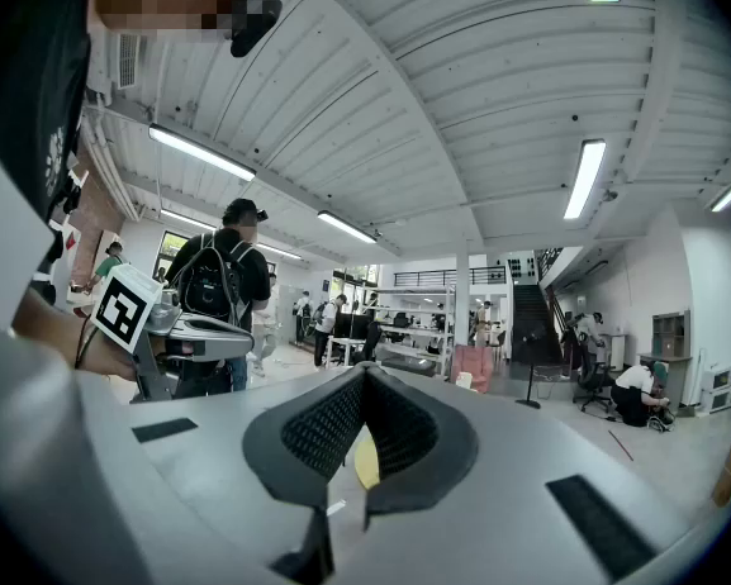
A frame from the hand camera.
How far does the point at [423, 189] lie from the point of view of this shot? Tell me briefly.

In camera coordinates, the point at [423, 189] has a depth of 230.3 centimeters.

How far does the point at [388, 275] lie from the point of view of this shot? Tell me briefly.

In camera coordinates, the point at [388, 275] has a depth of 607.7 centimeters.

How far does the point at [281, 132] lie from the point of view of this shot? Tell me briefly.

In camera coordinates, the point at [281, 132] has a depth of 152.3 centimeters.

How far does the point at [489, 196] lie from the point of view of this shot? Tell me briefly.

In camera coordinates, the point at [489, 196] has a depth of 216.7 centimeters.

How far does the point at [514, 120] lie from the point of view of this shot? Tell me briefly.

In camera coordinates, the point at [514, 120] has a depth of 101.5 centimeters.

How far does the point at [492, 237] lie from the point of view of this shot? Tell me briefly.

In camera coordinates, the point at [492, 237] has a depth of 330.3 centimeters.

